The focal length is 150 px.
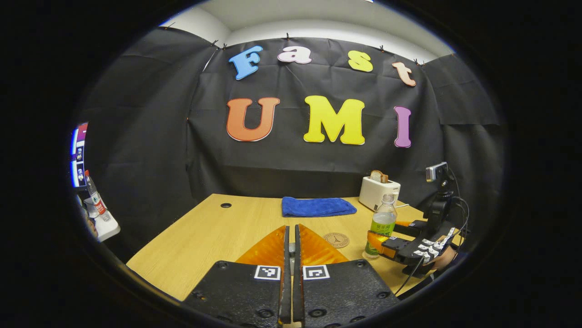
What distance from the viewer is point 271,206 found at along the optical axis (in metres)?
0.668

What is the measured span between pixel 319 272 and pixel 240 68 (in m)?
1.166

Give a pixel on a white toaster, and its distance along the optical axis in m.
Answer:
[378, 191], 0.554 m

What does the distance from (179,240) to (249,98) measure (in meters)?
0.875

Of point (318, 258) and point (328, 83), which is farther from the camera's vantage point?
point (328, 83)

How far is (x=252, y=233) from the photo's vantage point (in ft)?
1.407

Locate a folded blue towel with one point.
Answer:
(318, 206)

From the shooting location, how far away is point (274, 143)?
0.750 meters

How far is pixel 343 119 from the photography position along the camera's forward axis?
0.719 metres

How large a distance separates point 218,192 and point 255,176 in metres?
0.277

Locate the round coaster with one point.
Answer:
(336, 240)

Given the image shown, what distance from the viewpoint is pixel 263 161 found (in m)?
0.750

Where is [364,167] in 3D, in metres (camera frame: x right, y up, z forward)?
(0.409, -0.001, 0.725)

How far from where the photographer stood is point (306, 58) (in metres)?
0.717

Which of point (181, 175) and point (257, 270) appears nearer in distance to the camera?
point (257, 270)

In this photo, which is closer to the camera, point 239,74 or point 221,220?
point 221,220

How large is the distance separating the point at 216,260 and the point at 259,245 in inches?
11.95

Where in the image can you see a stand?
(439, 210)

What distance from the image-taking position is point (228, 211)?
569 millimetres

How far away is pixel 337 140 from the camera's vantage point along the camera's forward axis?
0.732m

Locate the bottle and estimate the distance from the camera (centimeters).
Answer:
(383, 223), 23.6 centimeters

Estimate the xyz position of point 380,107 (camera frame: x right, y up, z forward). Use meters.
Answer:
(0.550, 0.414, 0.689)
